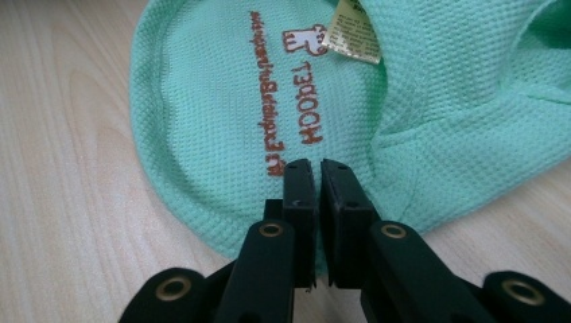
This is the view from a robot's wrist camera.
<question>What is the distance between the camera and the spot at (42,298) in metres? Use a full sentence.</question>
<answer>The range from the camera to the spot at (42,298) is 0.106 metres.</answer>
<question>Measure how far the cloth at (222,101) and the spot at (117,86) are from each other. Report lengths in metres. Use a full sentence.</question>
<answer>As the crow flies, the cloth at (222,101) to the spot at (117,86) is 0.065 metres.</answer>
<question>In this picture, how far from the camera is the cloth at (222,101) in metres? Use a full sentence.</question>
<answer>The cloth at (222,101) appears at a camera distance of 0.119 metres.</answer>
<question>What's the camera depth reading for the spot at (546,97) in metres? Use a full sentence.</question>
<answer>The camera is separated from the spot at (546,97) by 0.105 metres.</answer>
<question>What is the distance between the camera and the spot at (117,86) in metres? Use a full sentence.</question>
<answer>The camera sees the spot at (117,86) at a depth of 0.145 metres.</answer>
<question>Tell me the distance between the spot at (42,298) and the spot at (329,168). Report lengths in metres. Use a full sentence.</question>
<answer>The estimated distance from the spot at (329,168) to the spot at (42,298) is 0.114 metres.</answer>
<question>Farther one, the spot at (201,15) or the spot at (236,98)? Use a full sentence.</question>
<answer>Checking the spot at (201,15) against the spot at (236,98), the farther from the camera turns out to be the spot at (201,15).</answer>
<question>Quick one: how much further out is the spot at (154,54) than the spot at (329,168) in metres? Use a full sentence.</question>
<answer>The difference in camera distance, the spot at (154,54) minus the spot at (329,168), is 0.048 metres.</answer>
